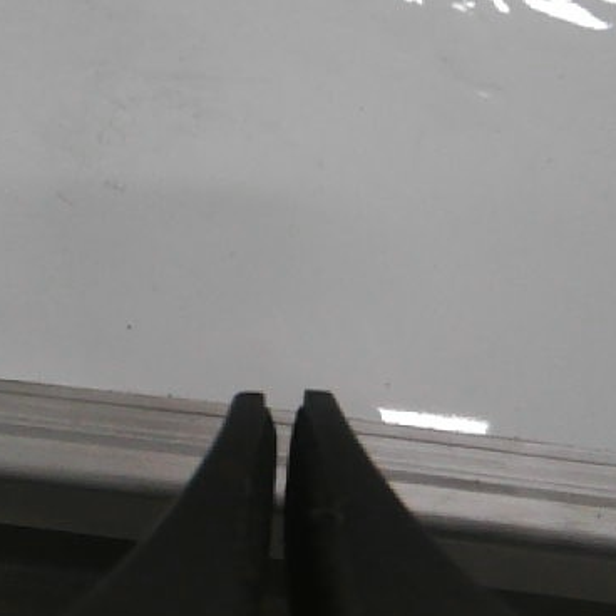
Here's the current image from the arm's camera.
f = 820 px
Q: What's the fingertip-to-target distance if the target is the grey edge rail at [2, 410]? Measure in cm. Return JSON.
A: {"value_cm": 9.1}
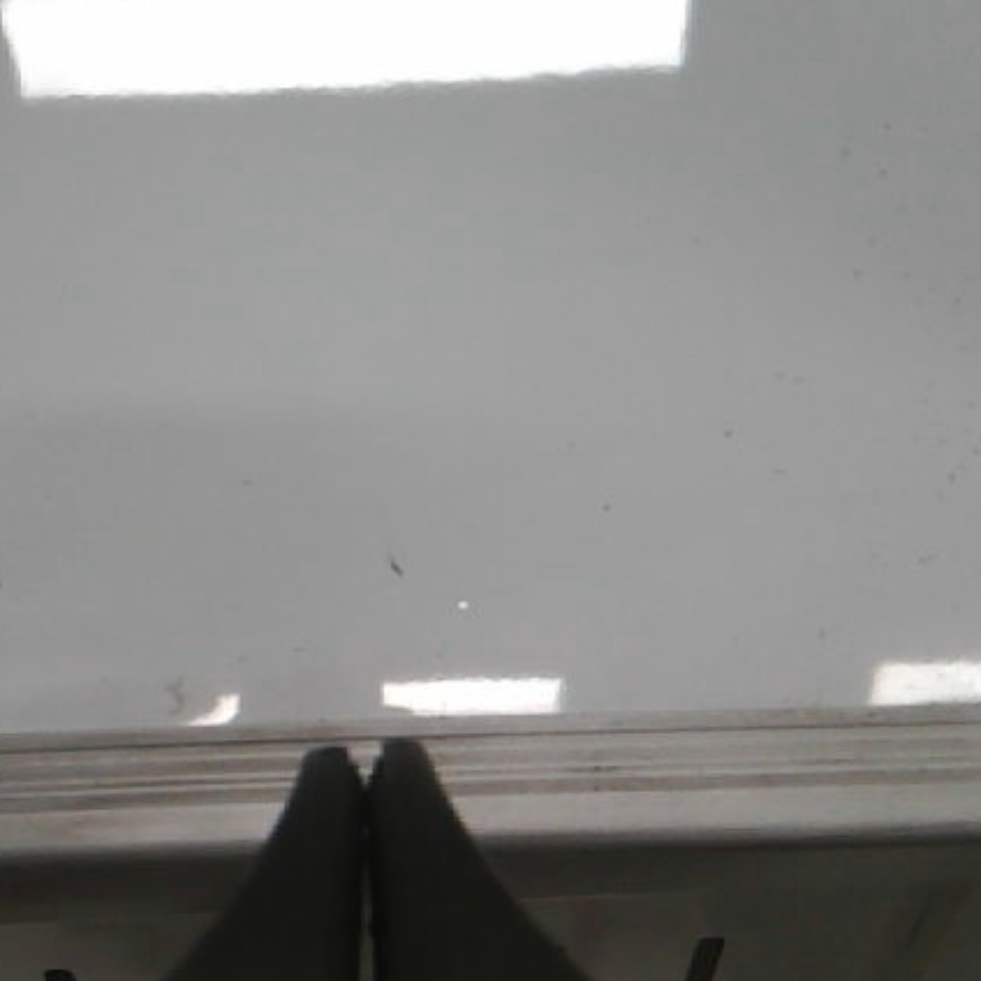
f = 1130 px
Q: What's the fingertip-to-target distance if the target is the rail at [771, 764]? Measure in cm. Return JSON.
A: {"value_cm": 8.4}
